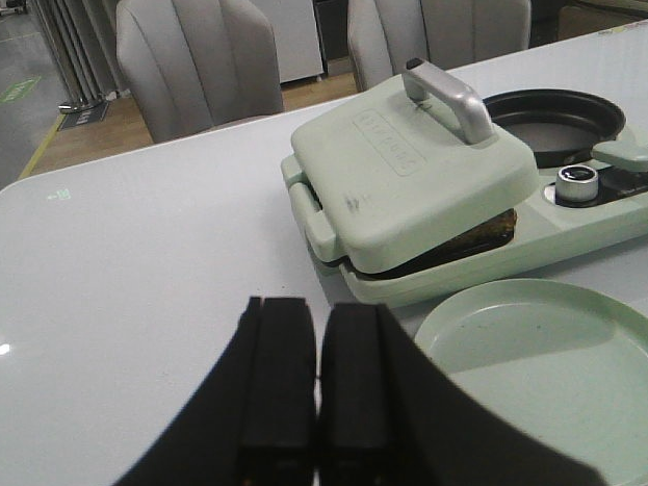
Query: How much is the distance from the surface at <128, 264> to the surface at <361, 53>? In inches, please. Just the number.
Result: 35.2
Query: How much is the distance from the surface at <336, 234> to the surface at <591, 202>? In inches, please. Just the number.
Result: 8.7
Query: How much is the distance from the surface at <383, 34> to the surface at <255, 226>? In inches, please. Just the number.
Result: 36.1
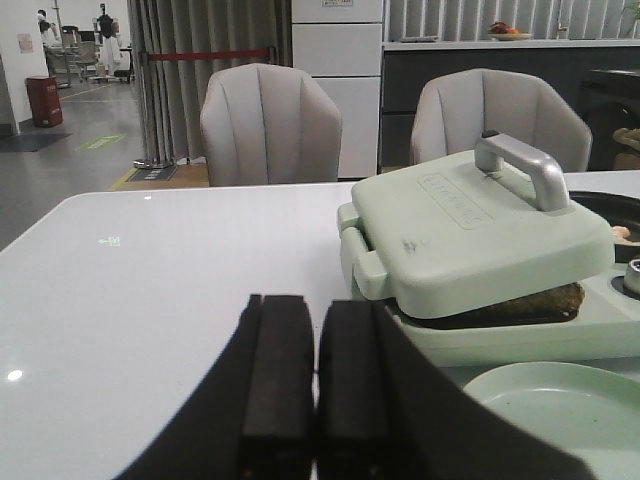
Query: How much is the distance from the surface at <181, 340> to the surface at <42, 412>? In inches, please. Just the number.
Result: 4.7
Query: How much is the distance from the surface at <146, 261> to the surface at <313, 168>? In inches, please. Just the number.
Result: 46.8
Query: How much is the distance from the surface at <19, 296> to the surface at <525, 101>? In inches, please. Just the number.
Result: 51.1
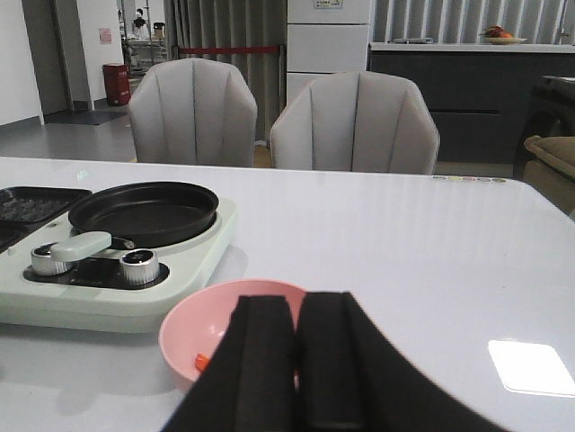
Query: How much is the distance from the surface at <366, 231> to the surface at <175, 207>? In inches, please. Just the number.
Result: 10.6
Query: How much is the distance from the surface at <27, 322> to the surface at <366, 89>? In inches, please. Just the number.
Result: 45.2
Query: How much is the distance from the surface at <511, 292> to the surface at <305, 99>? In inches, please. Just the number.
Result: 37.5
